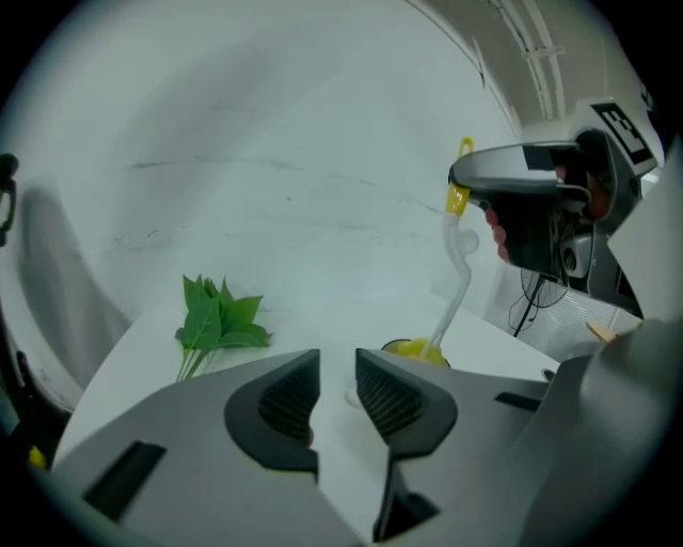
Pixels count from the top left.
1. Tell me how far into the scene point (338, 260) sits, measured from the camera. Give it in centimetres.
39.0 centimeters
2. How far off is point (243, 153) from whoever took this picture in centimetres?
23.2 centimeters
3. dist point (200, 244) to point (423, 313) in centimetres?
58.1 centimeters
4. depth from camera for point (362, 143)
Give it in centimetres.
31.9 centimeters
5. Could you work out the distance between point (338, 260) and point (213, 166) in centimetres?
32.9 centimeters
6. How far away does point (200, 244) sit from the point where this was shot in centimetres?
24.9 centimeters
